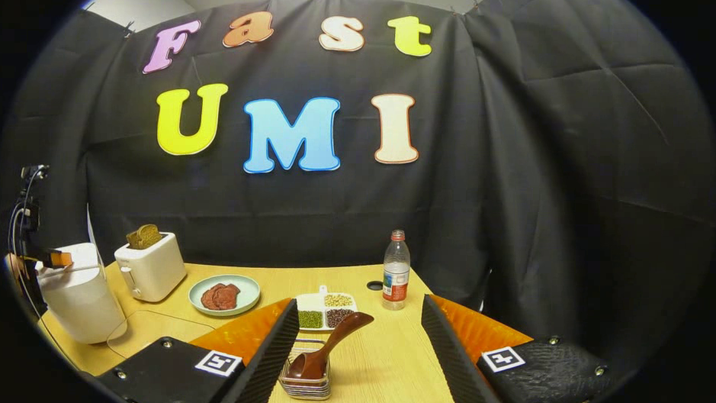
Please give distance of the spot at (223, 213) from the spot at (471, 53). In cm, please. 131.4
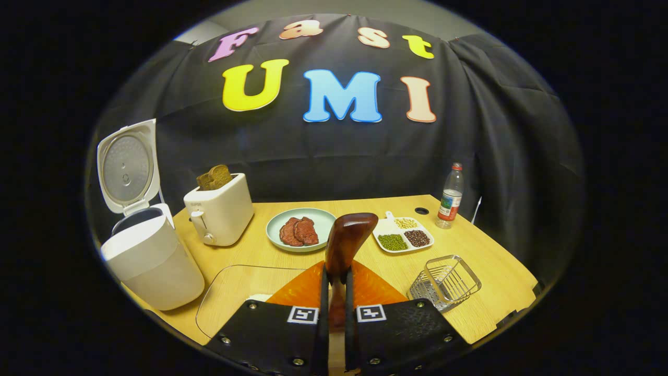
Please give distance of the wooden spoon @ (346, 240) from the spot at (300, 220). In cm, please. 43.2
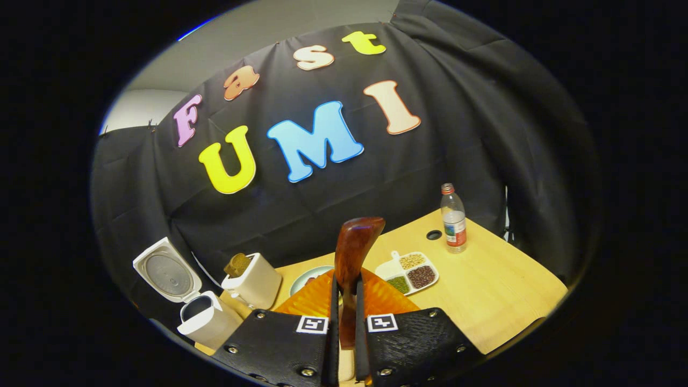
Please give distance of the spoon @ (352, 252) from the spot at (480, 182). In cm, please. 79.3
